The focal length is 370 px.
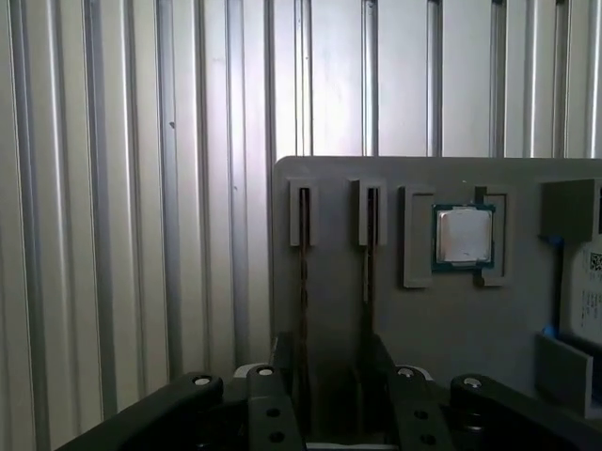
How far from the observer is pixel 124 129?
0.21 m

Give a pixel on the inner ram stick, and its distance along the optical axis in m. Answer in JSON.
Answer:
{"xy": [370, 255], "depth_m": 0.205}

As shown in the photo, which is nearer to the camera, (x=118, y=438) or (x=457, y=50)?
(x=118, y=438)

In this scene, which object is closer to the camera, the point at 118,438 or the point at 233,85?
the point at 118,438

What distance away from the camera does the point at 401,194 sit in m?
0.21

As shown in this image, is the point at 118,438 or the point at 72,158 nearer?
the point at 118,438

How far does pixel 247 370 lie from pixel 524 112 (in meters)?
0.22

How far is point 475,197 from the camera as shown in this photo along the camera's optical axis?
21.4 cm

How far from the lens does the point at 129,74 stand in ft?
0.69

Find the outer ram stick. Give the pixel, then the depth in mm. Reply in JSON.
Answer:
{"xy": [304, 282], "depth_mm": 211}

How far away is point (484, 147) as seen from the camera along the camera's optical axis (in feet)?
0.73

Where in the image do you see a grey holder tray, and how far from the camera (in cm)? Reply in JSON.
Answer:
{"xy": [442, 358], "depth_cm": 22.2}

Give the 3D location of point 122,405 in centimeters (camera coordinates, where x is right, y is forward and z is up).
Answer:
(-10.7, 22.0, -10.5)

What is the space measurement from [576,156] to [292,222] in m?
0.18

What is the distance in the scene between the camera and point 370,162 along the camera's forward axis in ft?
0.70

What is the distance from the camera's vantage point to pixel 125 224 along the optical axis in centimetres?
21.4

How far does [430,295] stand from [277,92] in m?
0.15

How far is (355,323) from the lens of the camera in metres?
0.22

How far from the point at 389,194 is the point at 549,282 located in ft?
0.37

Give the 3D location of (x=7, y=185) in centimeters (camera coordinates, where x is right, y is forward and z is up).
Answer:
(-16.8, 20.9, 2.5)

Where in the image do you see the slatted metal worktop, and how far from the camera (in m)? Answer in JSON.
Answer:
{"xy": [112, 235], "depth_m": 0.214}
